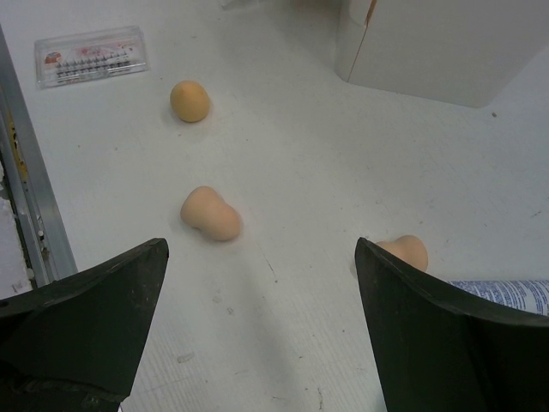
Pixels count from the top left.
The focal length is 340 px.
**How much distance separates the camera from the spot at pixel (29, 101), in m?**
I'd say 0.361 metres.

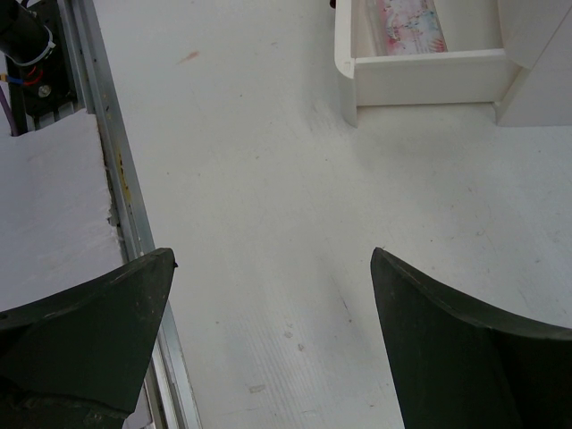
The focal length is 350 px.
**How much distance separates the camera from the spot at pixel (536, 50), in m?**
I'd say 0.233 metres.

